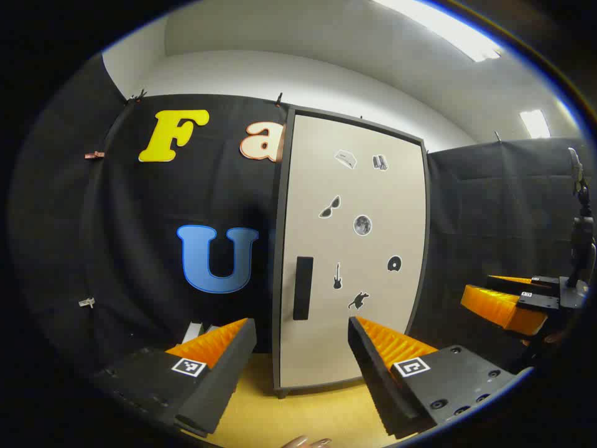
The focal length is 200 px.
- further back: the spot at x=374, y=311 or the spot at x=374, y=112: the spot at x=374, y=112
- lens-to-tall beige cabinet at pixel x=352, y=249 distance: 39.8 cm
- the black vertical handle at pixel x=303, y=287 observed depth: 35.0 cm
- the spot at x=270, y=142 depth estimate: 83.7 cm
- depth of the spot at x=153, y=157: 63.7 cm
